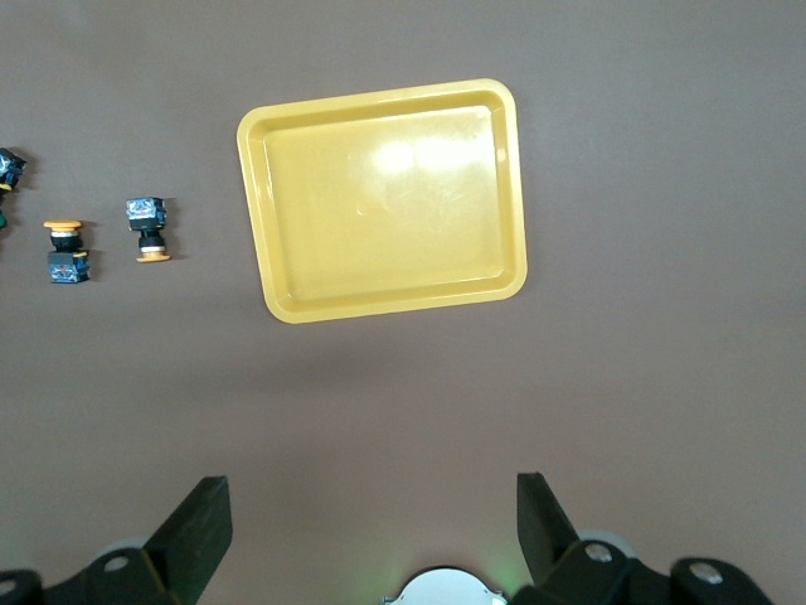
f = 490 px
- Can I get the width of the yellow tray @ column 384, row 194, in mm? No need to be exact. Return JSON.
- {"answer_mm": 335}
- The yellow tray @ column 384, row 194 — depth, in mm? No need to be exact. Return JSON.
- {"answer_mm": 617}
